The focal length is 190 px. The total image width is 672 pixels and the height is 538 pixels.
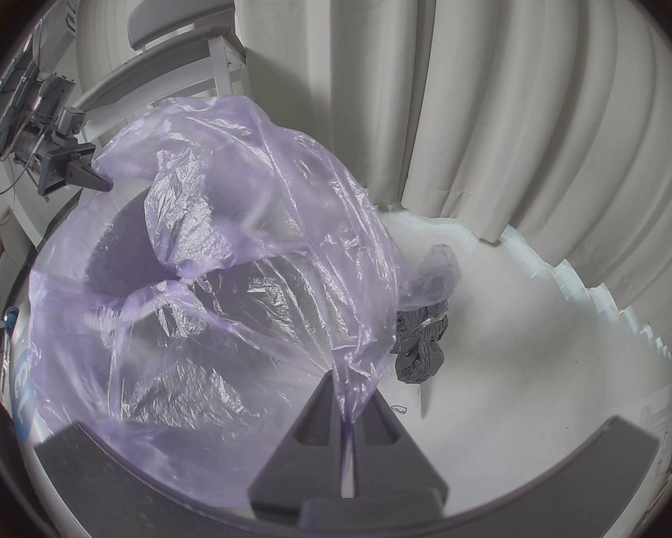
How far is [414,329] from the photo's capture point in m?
0.164

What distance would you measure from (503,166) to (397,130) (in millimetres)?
220

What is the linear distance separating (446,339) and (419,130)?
1.298ft

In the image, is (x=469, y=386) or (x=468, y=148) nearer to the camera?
(x=469, y=386)

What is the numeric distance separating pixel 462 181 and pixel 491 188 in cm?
6.4

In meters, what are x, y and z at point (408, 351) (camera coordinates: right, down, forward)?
(0.066, 0.075, 0.164)

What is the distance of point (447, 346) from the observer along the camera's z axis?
11.10 inches

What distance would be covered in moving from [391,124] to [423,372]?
1.314ft

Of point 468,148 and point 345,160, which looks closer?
point 468,148

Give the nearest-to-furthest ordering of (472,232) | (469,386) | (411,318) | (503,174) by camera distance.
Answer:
(411,318) → (469,386) → (503,174) → (472,232)

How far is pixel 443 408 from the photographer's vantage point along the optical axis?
0.732 ft

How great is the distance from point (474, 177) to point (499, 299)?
0.863 ft

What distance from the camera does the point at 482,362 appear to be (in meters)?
0.255

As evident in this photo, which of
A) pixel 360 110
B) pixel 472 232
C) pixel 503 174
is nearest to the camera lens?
pixel 503 174

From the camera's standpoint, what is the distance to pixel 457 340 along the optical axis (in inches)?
11.23

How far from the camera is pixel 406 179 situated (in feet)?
1.371

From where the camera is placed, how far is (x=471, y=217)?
390 millimetres

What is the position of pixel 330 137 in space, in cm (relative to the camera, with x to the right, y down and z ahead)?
(-1.4, -31.1, 41.1)

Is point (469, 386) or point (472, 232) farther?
point (472, 232)

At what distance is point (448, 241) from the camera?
427 millimetres

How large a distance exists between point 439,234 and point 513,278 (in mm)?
209

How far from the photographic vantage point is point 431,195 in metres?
0.397

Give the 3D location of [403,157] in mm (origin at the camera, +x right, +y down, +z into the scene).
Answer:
(146, -244, 376)
